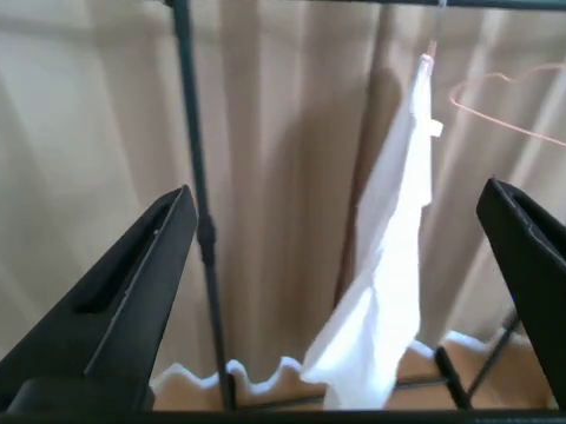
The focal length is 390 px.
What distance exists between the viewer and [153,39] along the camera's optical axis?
1.980 ft

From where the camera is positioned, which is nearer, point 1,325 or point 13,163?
point 13,163

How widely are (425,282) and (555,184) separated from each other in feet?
1.511

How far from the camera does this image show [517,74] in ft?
2.427

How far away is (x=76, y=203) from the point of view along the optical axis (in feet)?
2.634

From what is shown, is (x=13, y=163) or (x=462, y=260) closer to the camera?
(x=13, y=163)

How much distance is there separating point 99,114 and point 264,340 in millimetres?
781

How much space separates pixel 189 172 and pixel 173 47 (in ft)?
0.778

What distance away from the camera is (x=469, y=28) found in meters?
0.644

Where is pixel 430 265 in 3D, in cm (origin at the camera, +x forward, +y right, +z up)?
(113.3, 44.8, -16.2)

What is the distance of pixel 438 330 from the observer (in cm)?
128.9

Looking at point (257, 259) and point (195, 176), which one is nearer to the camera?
point (195, 176)

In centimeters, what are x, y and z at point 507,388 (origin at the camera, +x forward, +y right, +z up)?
(125.2, 76.7, -60.3)

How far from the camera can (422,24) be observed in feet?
2.205

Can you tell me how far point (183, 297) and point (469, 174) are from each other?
795 mm

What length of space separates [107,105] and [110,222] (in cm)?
27.3

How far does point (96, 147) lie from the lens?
0.726 m

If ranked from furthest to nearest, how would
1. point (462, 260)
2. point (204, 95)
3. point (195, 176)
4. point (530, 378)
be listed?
point (530, 378) > point (462, 260) > point (204, 95) > point (195, 176)

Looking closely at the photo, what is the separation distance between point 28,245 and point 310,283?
66.4 cm

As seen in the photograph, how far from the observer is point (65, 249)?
89.1 cm

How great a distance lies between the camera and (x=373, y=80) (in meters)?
0.697

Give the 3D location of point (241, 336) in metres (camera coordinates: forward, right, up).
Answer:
(1.148, -0.120, -0.367)

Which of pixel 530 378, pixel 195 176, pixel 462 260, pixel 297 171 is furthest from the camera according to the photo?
pixel 530 378
